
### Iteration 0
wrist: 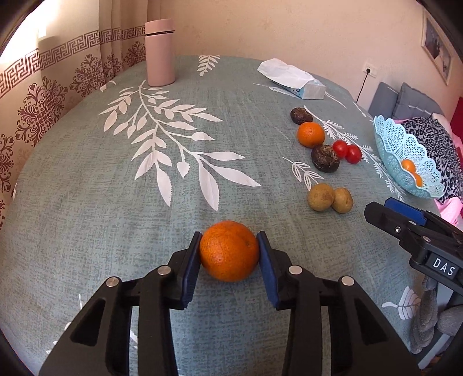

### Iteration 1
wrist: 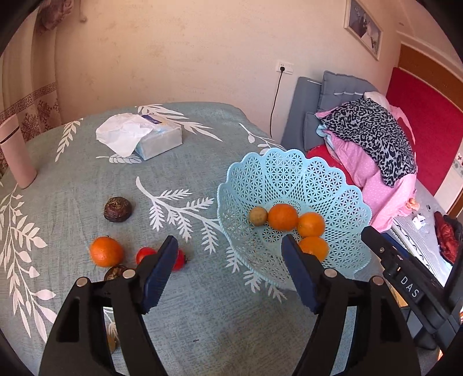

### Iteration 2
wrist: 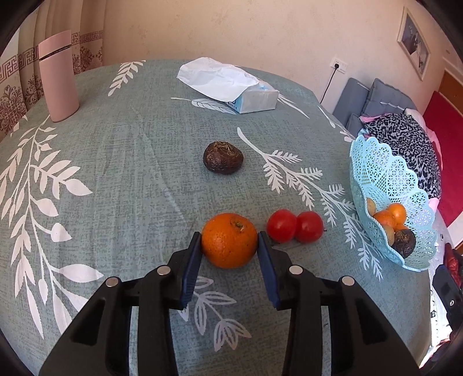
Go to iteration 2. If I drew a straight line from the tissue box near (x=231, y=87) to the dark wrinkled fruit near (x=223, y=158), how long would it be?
roughly 5.3 inches
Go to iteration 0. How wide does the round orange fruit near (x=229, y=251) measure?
roughly 1.4 inches
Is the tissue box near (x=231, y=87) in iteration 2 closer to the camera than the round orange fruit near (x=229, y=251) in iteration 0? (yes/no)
no
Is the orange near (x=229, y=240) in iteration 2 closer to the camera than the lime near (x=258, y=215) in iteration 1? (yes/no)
yes
